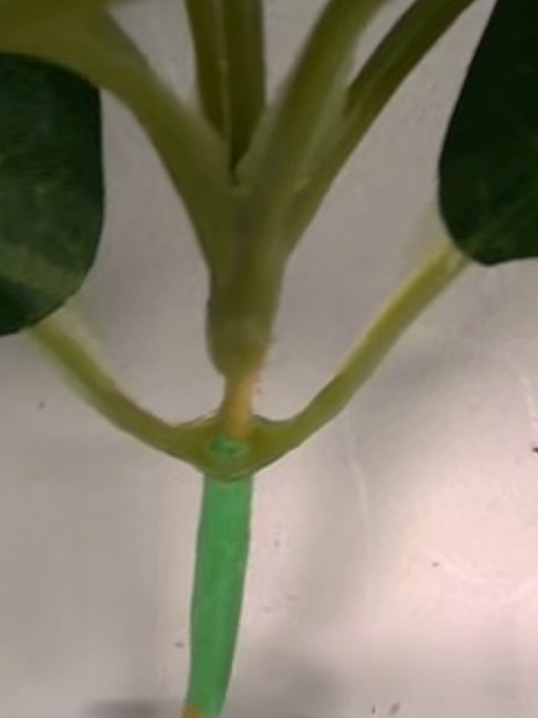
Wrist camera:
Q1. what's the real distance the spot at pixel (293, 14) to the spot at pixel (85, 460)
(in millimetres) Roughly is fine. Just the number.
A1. 49

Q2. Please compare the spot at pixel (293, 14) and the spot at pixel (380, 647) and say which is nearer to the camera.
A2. spot at pixel (293, 14)

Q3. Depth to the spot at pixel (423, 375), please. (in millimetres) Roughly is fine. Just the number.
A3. 88

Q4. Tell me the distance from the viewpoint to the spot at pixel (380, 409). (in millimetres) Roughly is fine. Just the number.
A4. 89

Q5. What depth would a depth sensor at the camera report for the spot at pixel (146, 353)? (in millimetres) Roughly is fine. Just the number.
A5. 87

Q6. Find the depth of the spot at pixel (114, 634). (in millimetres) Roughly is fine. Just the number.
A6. 102

